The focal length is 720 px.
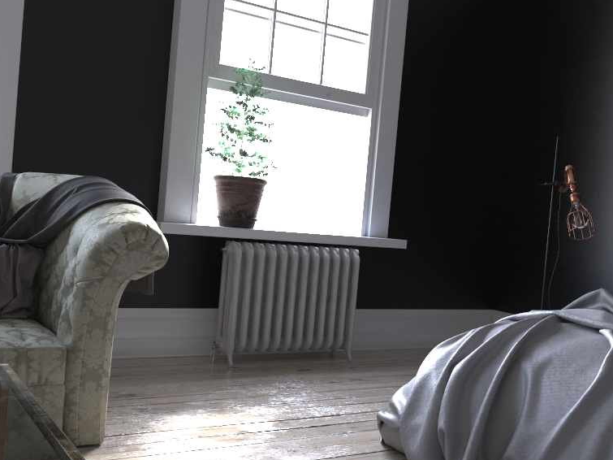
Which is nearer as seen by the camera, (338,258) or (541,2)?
(338,258)

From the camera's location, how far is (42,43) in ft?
14.4

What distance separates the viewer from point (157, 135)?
189 inches

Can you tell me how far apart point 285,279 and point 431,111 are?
2.08m

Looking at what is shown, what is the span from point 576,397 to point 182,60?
330 cm

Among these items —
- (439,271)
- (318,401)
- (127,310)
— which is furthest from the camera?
(439,271)

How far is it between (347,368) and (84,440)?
7.69 feet

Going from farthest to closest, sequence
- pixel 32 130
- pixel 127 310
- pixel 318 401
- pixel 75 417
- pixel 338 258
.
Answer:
pixel 338 258
pixel 127 310
pixel 32 130
pixel 318 401
pixel 75 417

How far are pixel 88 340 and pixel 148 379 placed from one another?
1.31 meters

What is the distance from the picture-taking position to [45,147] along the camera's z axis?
445 cm

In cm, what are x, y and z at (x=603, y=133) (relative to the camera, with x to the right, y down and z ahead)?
(236, -76, 564)

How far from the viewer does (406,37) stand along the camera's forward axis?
19.1 feet

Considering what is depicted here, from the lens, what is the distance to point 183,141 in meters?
4.75

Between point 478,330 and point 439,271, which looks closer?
point 478,330

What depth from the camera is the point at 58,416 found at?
2939mm

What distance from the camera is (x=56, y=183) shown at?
359 cm

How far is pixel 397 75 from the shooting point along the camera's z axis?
5.63 metres

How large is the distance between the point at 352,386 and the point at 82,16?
283cm

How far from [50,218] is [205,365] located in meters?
1.67

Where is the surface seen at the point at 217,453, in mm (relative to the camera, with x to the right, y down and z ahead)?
(-376, 944, 3042)

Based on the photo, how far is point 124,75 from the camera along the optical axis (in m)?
4.67

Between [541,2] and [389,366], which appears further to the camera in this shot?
[541,2]

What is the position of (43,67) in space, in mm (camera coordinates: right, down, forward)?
(-1585, -981, 4416)
